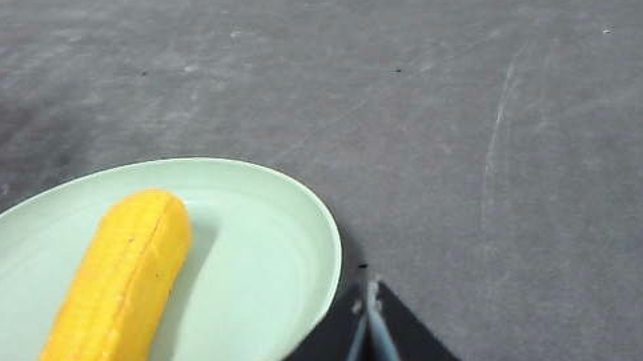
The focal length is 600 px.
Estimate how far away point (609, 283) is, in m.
0.292
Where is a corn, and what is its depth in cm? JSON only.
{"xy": [93, 360], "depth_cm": 22.7}
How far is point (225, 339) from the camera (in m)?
0.273
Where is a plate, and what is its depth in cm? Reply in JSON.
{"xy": [256, 284], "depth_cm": 30.0}
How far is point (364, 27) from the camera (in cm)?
59.8
